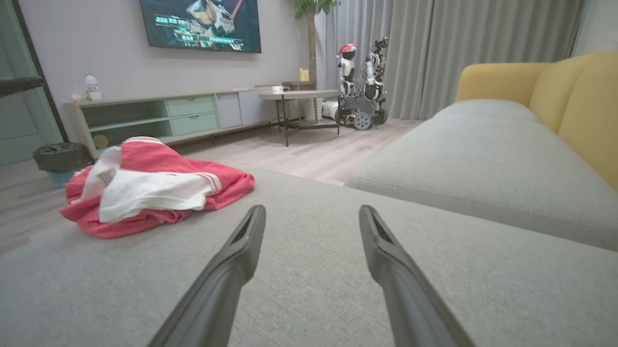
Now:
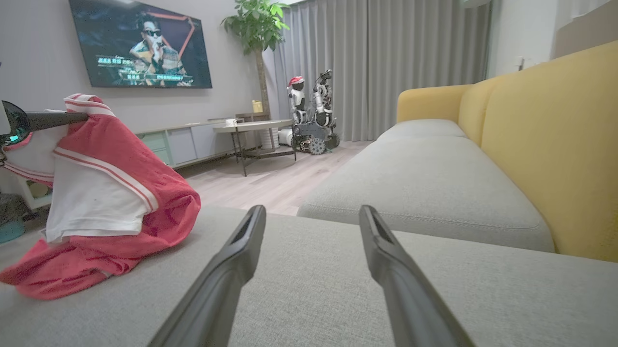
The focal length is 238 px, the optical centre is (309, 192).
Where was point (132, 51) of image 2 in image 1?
[189, 10]
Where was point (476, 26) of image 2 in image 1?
out of view
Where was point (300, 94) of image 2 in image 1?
[350, 64]
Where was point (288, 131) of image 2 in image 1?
[334, 103]
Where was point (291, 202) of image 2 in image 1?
[332, 176]
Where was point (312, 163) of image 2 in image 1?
[355, 138]
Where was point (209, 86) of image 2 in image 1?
[259, 50]
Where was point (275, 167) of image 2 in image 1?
[317, 140]
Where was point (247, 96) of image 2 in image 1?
[295, 63]
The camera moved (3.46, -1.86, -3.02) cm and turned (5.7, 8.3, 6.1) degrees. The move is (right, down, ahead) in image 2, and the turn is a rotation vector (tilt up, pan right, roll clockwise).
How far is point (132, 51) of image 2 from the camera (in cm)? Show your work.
Match in image 1: (189, 10)
Lens distortion: small
Without the rotation = (189, 10) rotated by (-5.7, -8.3, -6.1) degrees = (134, 46)
Disparity in y = 46 − 51 = -5 px, too small to triangulate
Depth by eye ≈ 198.7 cm
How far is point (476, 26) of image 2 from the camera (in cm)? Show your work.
Match in image 1: out of view, so can't triangulate
Depth by eye ≈ 271.7 cm
